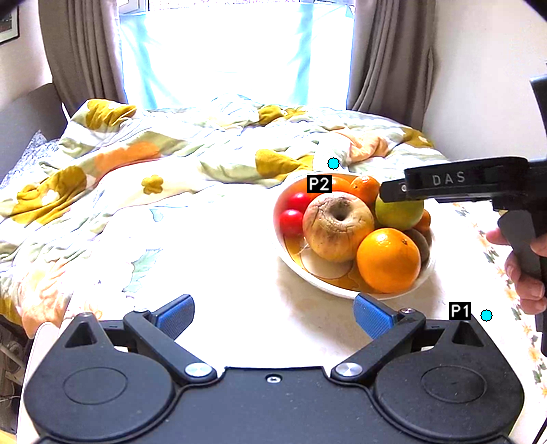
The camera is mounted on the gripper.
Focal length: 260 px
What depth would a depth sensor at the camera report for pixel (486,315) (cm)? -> About 21 centimetres
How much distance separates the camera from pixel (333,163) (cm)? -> About 65 centimetres
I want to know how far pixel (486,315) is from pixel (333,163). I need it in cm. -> About 53 centimetres
